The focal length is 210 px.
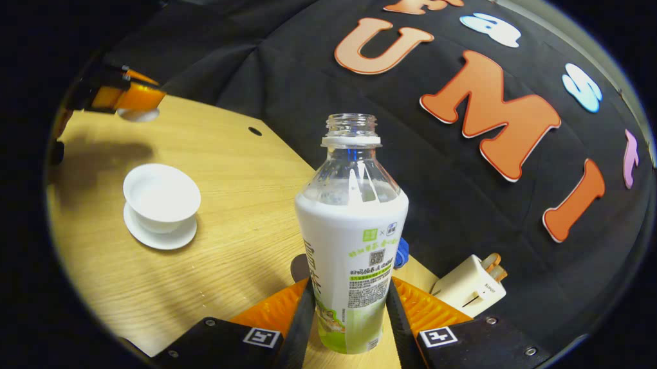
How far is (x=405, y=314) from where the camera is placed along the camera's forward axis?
0.082 m

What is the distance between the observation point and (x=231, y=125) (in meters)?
0.566

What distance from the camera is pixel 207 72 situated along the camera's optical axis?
643 millimetres

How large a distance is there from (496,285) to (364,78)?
66.7 centimetres

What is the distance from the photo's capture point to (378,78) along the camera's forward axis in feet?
1.617

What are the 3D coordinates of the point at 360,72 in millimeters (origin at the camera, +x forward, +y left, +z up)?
(515, -83, 372)

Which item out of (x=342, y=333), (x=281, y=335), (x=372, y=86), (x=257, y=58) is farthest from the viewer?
(x=257, y=58)

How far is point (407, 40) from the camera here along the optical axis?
43.5cm

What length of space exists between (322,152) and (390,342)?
0.567 meters

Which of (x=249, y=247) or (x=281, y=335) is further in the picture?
(x=249, y=247)

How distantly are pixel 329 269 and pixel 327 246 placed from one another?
1.5 cm

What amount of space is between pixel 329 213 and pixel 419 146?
18.02 inches

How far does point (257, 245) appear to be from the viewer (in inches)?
10.37

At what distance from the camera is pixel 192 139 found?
0.374 m

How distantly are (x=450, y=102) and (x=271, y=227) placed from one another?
50.6cm

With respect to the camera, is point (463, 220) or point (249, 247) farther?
point (463, 220)

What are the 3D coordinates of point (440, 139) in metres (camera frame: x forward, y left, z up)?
(0.433, -0.267, 0.126)

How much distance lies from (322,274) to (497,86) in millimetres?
601

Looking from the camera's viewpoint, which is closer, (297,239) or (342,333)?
(342,333)

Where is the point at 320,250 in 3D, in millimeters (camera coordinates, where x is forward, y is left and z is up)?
(89, 4, -34)

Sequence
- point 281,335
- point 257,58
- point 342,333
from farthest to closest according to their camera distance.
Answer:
point 257,58, point 342,333, point 281,335

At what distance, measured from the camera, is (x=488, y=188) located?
38.3cm

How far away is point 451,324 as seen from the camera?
0.205 ft
